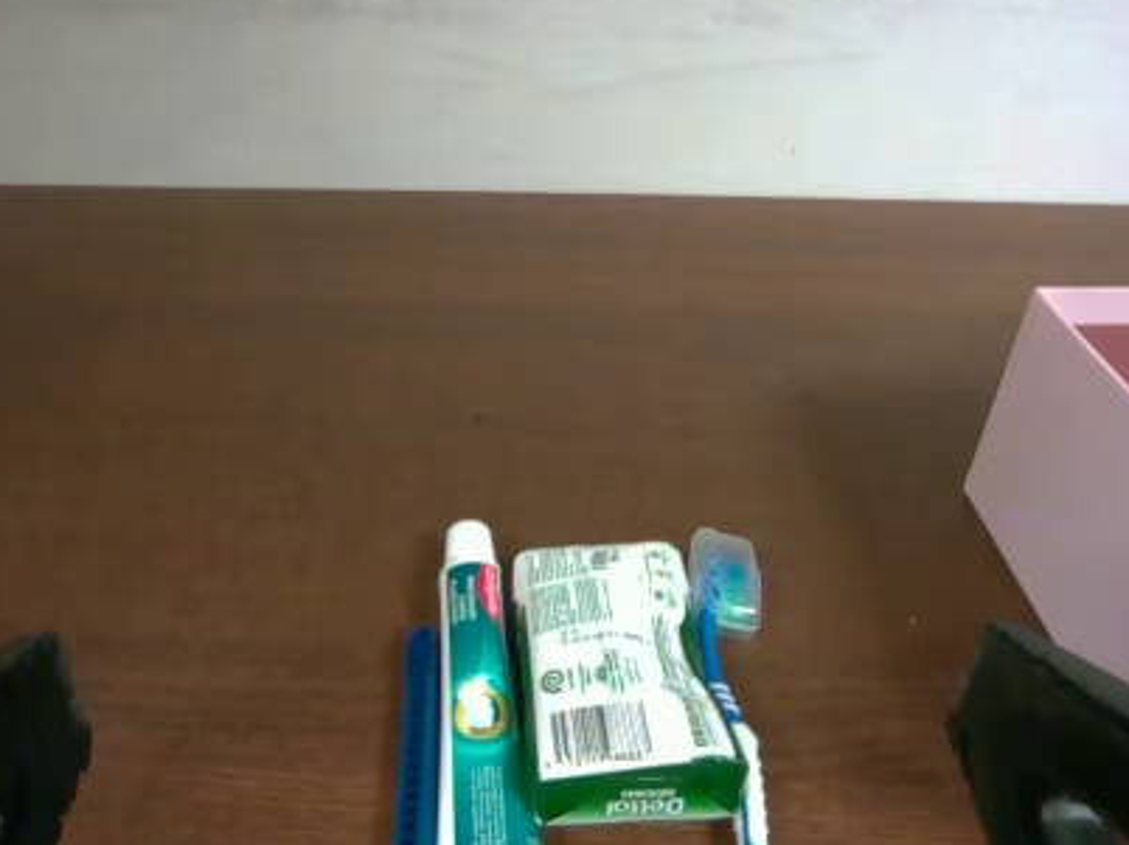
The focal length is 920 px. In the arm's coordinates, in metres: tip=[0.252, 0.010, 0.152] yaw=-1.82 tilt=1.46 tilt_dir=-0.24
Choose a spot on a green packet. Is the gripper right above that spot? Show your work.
Green packet: at (633, 759)
Where the gripper would land: below the image
Offset right in the image ≈ 0.028 m
Offset up in the image ≈ 0.080 m
Image right, in the arm's axes = (cos(yaw), sin(yaw)) = (cos(-1.82), sin(-1.82)) = (-0.247, -0.969)
Image up, in the arm's axes = (-sin(yaw), cos(yaw)) = (0.969, -0.247)
Move = offset right × image right + offset up × image up = 0.028 × (-0.247, -0.969) + 0.080 × (0.969, -0.247) = (0.071, -0.047) m
New position = tip + move = (0.252, 0.010) + (0.071, -0.047) = (0.323, -0.037) m
Length of the move = √(0.071² + (-0.047)²) = 0.085 m
Lined up (within 0.02 m)? 0.085 ≥ 0.02, so no
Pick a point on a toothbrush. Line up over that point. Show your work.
Toothbrush: at (723, 557)
Where the gripper would land: below the image
Offset right in the image ≈ 0.070 m
Offset up in the image ≈ 0.172 m
Image right, in the arm's axes = (cos(yaw), sin(yaw)) = (cos(-1.82), sin(-1.82)) = (-0.247, -0.969)
Image up, in the arm's axes = (-sin(yaw), cos(yaw)) = (0.969, -0.247)
Move = offset right × image right + offset up × image up = 0.070 × (-0.247, -0.969) + 0.172 × (0.969, -0.247) = (0.149, -0.110) m
New position = tip + move = (0.252, 0.010) + (0.149, -0.110) = (0.401, -0.100) m
Length of the move = √(0.149² + (-0.110)²) = 0.185 m
Lined up before moving (within 0.02 m)? 0.185 ≥ 0.02, so no
